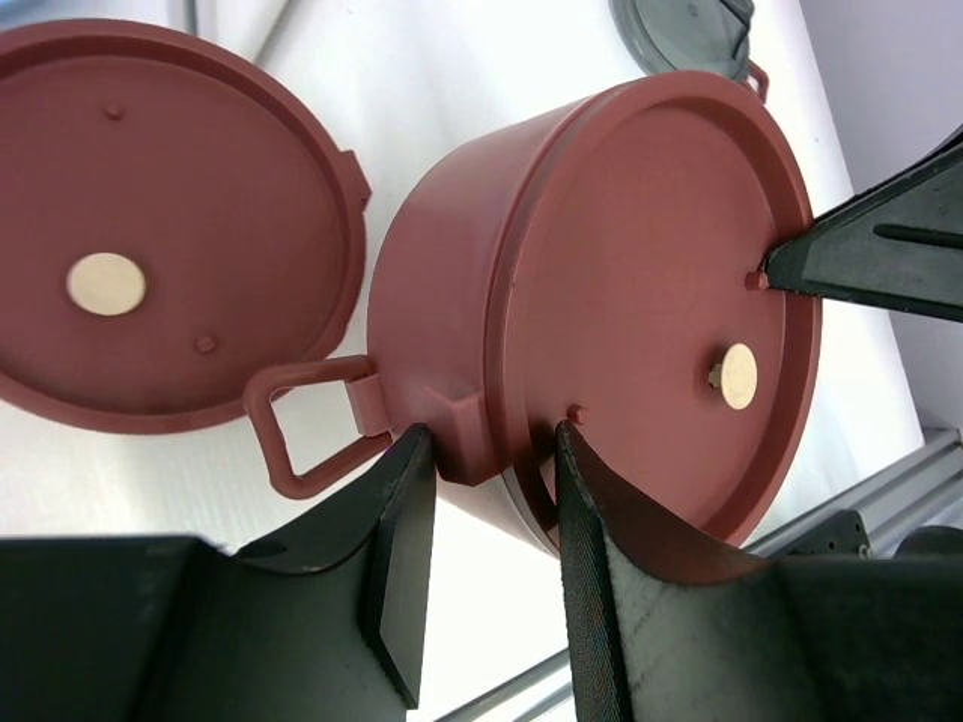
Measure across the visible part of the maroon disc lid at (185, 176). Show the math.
True size ≈ 14.0 cm
Endpoints: (185, 35), (185, 429)
Size in the image = 429 - 35 = 394 px
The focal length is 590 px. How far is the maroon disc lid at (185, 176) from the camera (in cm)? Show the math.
Depth = focal length · true size / size in the image = 590 · 14.0 / 394 = 21.0 cm
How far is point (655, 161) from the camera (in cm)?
16.2
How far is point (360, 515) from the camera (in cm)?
8.8
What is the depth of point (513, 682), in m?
0.338
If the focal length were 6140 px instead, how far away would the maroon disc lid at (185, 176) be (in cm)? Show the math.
Depth = focal length · true size / size in the image = 6140 · 14.0 / 394 = 218.2 cm
